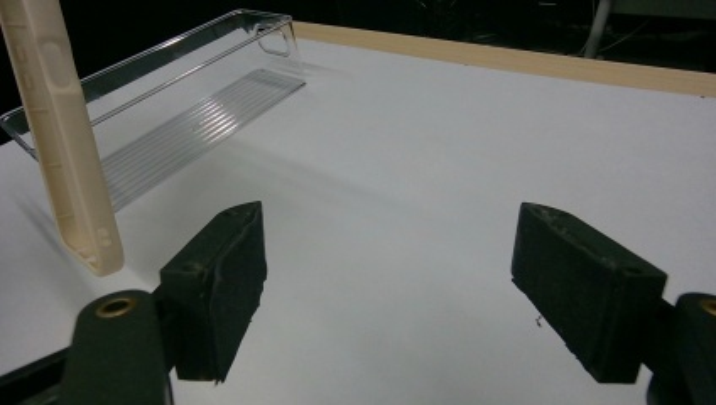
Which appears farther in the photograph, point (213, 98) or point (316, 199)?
point (213, 98)

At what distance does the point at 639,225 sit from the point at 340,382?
197 millimetres

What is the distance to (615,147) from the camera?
26.9 cm

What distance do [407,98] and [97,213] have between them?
28.2cm

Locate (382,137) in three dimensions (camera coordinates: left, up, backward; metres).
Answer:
(-0.022, 0.057, -0.324)

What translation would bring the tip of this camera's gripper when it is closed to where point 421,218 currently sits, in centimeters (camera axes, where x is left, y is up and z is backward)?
(-3.5, -0.5, -13.8)

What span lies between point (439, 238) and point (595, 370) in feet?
0.544

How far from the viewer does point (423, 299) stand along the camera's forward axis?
0.208m

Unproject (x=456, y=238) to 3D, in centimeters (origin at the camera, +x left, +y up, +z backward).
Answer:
(-6.3, -2.4, -23.5)

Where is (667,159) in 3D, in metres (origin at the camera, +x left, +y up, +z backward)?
(-0.216, 0.029, -0.253)

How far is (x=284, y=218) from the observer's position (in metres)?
0.271

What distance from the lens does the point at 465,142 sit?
302 millimetres

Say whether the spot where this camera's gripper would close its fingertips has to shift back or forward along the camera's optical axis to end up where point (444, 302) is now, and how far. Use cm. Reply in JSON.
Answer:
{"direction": "forward", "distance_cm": 9.2}

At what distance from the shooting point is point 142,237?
28.1cm

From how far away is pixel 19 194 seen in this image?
34.9 cm

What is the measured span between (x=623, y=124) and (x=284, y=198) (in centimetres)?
27.2

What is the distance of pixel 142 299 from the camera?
6.4cm

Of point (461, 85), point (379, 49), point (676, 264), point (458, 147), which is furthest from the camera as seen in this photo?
point (379, 49)

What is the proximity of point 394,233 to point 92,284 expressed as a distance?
0.702ft

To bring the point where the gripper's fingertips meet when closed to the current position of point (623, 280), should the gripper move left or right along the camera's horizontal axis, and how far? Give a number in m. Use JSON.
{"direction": "right", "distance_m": 0.038}

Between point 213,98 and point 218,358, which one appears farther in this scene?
point 213,98

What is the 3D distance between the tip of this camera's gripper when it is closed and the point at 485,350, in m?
0.112

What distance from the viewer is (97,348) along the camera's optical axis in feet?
0.174

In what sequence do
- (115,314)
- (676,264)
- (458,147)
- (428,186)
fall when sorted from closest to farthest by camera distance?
(115,314) < (676,264) < (428,186) < (458,147)

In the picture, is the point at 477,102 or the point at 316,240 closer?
the point at 316,240

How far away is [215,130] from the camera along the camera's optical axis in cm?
37.5

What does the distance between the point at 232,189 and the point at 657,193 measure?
1.002 ft
